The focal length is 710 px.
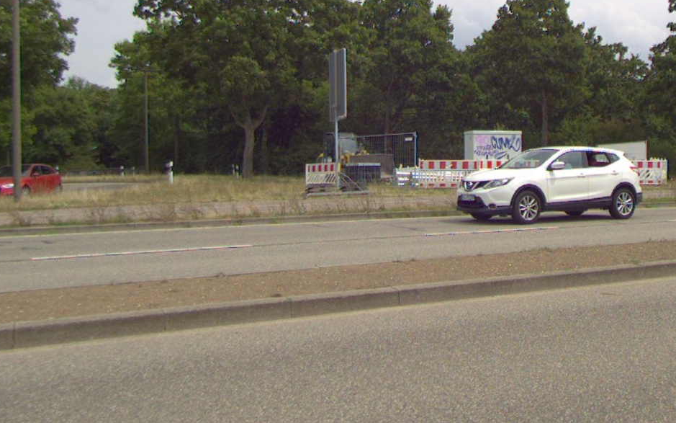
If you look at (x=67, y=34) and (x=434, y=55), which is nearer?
(x=67, y=34)

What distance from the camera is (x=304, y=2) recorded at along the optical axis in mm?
39669

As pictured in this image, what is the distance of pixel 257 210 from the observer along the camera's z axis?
15.5m

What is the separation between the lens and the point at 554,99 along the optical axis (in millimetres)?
55288

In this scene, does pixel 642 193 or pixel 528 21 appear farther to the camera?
pixel 528 21

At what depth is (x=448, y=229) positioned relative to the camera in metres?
11.9

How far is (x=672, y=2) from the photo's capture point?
133ft

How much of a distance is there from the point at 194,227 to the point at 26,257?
416 centimetres

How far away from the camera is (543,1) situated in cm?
4394

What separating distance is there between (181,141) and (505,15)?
124 ft

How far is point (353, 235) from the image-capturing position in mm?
11508

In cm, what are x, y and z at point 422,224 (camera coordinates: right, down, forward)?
(156, 23, 1300)

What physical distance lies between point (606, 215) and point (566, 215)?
82 cm

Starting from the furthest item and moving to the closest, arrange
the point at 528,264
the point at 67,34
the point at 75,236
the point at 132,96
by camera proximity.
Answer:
1. the point at 132,96
2. the point at 67,34
3. the point at 75,236
4. the point at 528,264

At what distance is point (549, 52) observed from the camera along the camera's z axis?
41.9 meters

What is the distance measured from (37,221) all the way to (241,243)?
5.20m

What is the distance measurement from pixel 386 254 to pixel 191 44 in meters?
31.8

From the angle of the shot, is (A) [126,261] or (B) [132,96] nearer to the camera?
(A) [126,261]

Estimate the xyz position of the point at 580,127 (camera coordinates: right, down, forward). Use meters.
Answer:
(15.80, -5.15, 44.68)

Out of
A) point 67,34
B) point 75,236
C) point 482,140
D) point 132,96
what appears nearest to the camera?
point 75,236

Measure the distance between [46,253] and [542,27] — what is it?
40904 mm

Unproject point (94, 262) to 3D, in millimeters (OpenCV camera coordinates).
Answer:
(-2878, 560, 8925)

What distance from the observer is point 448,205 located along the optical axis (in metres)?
17.0
